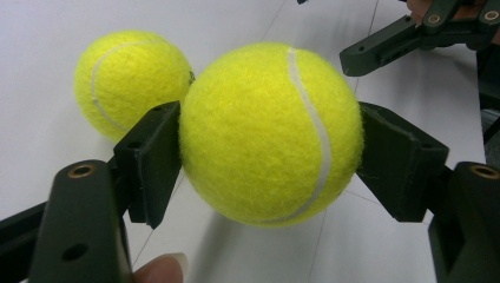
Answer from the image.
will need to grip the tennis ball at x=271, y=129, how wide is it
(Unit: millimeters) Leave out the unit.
66
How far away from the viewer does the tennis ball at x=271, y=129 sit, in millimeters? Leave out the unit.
76
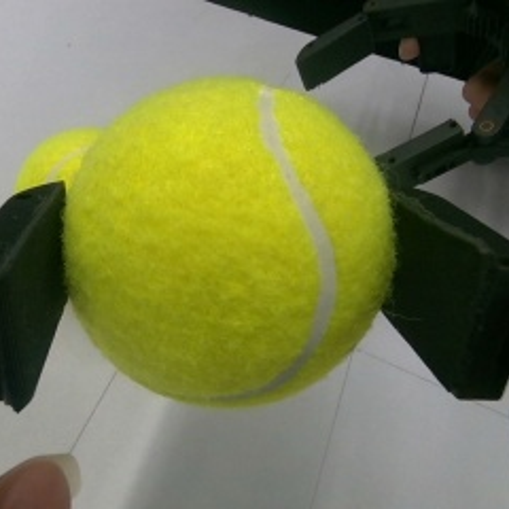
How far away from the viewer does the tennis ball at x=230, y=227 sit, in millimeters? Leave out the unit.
78
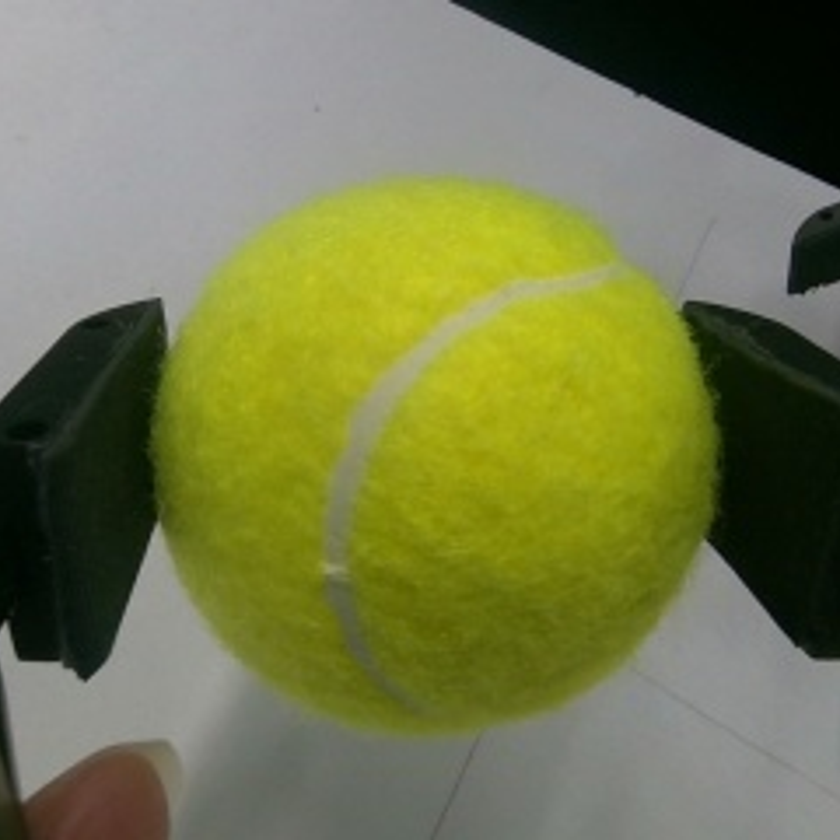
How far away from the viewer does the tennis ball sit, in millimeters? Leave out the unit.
76
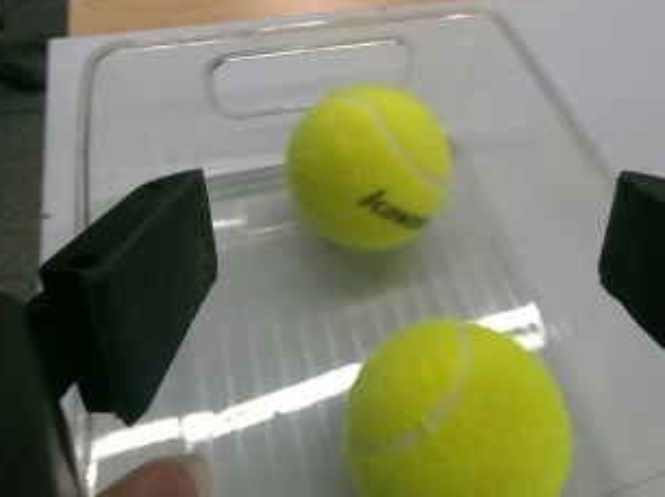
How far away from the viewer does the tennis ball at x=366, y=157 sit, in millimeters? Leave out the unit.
167
